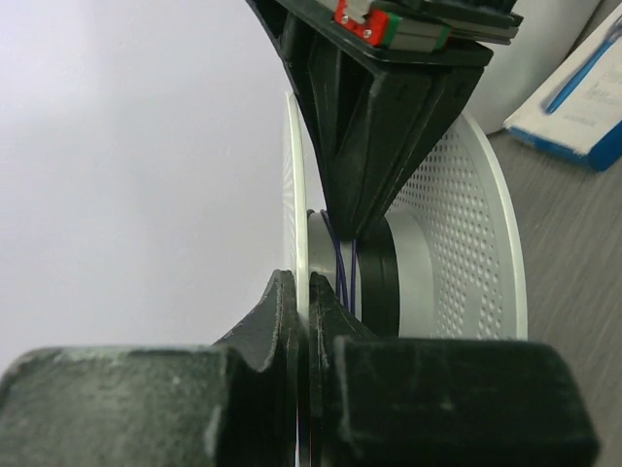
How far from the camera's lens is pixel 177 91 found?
0.547 meters

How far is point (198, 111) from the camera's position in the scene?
1.851ft

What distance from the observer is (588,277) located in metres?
0.304

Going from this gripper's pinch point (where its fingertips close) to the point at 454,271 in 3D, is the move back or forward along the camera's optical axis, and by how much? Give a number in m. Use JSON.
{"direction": "forward", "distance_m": 0.018}

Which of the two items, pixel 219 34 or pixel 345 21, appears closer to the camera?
pixel 345 21

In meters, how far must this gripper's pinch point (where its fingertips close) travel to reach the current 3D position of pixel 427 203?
0.081

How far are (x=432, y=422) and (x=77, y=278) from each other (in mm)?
611

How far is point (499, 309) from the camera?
139 mm

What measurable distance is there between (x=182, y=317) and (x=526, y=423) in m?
0.631

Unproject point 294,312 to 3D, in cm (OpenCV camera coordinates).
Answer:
(-0.5, 2.1, 10.5)

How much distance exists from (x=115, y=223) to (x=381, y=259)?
0.481 meters

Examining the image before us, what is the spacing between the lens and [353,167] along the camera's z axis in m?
0.151

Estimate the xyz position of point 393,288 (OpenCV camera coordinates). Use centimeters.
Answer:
(3.8, 2.5, 17.8)

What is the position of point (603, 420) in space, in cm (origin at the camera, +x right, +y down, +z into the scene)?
(19.5, 12.4, 25.3)

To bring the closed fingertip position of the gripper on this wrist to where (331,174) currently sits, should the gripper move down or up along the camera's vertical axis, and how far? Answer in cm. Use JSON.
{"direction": "up", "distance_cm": 4.5}

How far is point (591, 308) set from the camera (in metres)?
0.292

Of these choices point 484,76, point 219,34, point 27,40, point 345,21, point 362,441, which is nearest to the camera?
point 362,441

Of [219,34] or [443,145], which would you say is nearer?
[443,145]

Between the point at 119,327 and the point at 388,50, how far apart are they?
590 millimetres

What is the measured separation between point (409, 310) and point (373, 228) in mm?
43

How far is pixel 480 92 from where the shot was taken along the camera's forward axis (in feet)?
1.370

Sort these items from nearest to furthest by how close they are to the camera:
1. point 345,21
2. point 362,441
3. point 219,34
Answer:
point 362,441 → point 345,21 → point 219,34

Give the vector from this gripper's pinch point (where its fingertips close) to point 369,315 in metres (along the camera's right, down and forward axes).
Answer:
(0.030, 0.018, 0.025)

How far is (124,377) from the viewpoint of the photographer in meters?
0.032

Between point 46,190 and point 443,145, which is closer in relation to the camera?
point 443,145

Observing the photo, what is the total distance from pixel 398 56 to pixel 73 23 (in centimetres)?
54.6

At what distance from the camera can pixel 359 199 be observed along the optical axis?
0.154m
